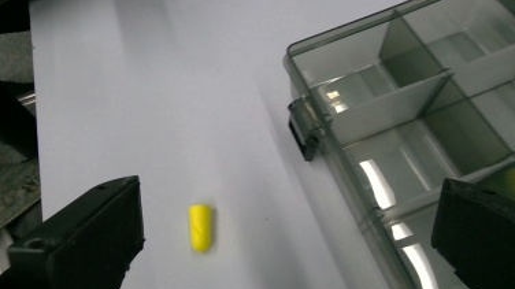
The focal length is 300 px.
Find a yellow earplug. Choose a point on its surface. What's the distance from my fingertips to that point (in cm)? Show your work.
Where the fingertips would meet: pixel (280, 180), depth: about 11.2 cm
Yellow earplug: pixel (200, 210), depth: about 16.7 cm
Ahead = object depth - fingertip depth = 16.7 - 11.2 = 5.5 cm
Right of the fingertips: about -4.0 cm
Down from the fingertips: about 2.0 cm
Straight-line distance = sqrt(ahead^2 + right^2 + down^2) = sqrt(5.5^2 + (-4.0)^2 + 2.0^2) = 7.1 cm
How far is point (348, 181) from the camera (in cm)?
13.3
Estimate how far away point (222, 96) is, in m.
0.205
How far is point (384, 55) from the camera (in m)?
0.186
